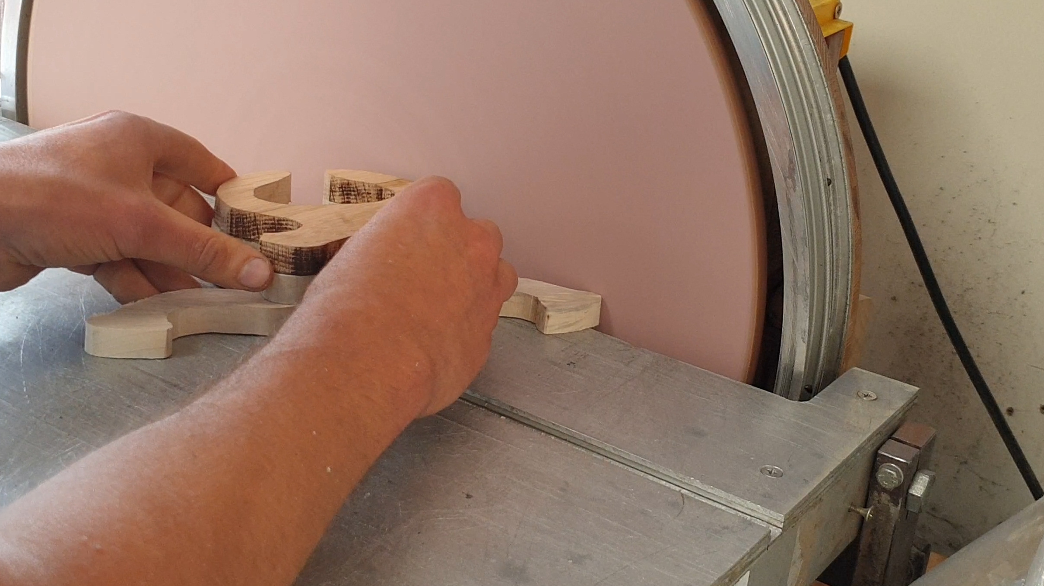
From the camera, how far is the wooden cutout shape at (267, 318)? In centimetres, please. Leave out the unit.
89.0
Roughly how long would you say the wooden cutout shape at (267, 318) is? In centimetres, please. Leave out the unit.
32.0
